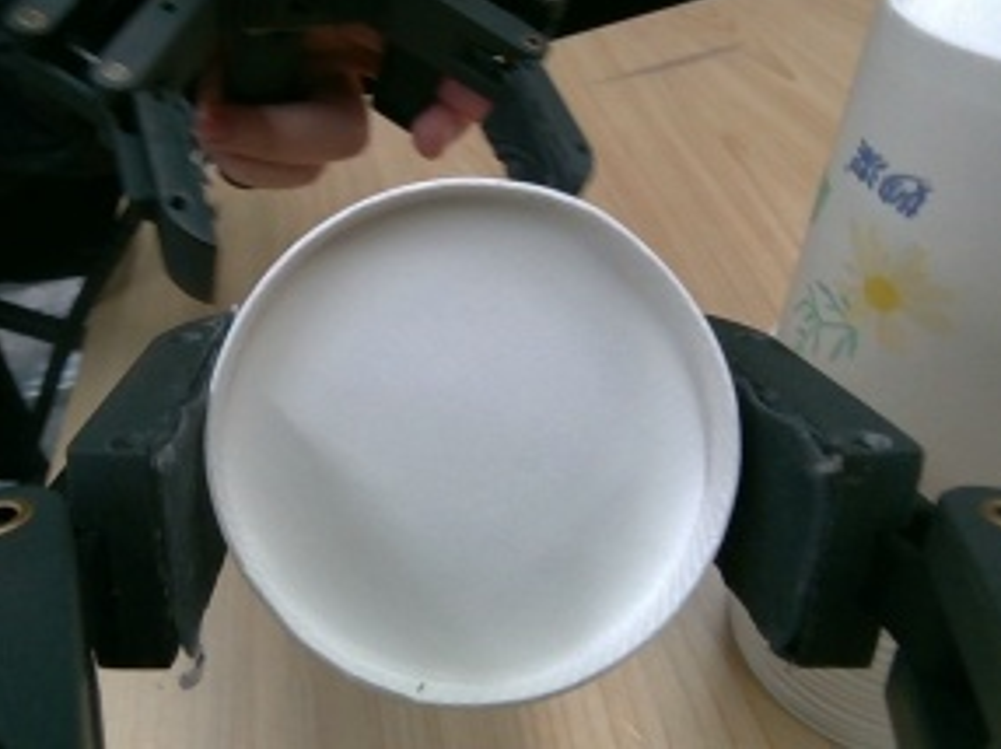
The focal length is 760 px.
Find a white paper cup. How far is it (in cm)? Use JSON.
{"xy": [474, 435], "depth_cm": 7.9}
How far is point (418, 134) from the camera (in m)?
0.23
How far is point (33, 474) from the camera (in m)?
0.43
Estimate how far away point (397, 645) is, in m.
0.08
